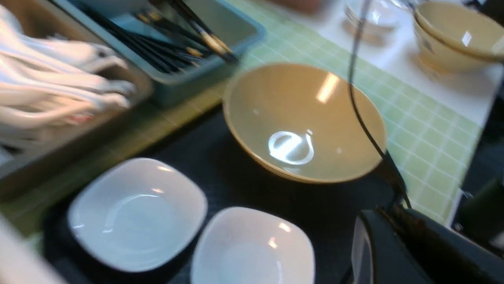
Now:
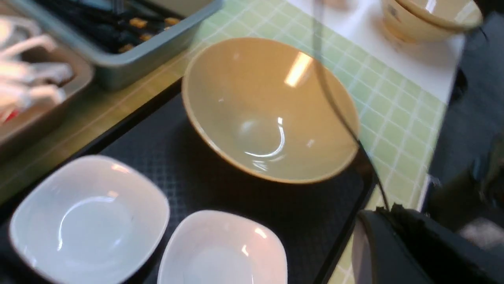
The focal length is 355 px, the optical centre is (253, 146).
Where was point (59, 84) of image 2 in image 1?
[126, 96]
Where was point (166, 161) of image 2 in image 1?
[208, 165]
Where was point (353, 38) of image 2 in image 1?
[388, 69]
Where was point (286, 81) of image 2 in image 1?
[317, 97]
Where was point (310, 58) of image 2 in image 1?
[341, 79]
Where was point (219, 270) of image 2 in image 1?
[250, 260]
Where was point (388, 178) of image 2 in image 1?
[419, 190]
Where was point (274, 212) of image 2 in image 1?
[304, 215]
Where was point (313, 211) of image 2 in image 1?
[342, 217]
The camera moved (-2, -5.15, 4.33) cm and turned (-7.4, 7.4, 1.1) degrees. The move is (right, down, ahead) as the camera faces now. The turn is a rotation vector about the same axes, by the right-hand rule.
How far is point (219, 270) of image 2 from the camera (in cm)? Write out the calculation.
In image 1: (250, 260)
Lens distortion: small
Without the rotation = (250, 260) rotated by (7.4, -7.4, -1.1) degrees = (206, 212)
Shift in y = 212 - 270 = -58 px
Pixels from centre = 212 - 146 = 66 px
Depth = (focal length × move down - pixels from centre × move ahead) / shift = (355 × (-5.15) - 66 × 4.33) / (-58) = (-1828.25 - 285.78) / (-58) = -2114.03 / (-58) = 36.4 cm
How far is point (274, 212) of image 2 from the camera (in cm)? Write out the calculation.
In image 1: (304, 215)
Lens distortion: small
Without the rotation = (304, 215) rotated by (7.4, -7.4, -1.1) degrees = (258, 167)
Shift in y = 167 - 212 = -45 px
Pixels from centre = 167 - 146 = 21 px
Depth = (focal length × move down - pixels from centre × move ahead) / shift = (355 × (-5.15) - 21 × 4.33) / (-45) = (-1828.25 - 90.93) / (-45) = -1919.18 / (-45) = 42.6 cm
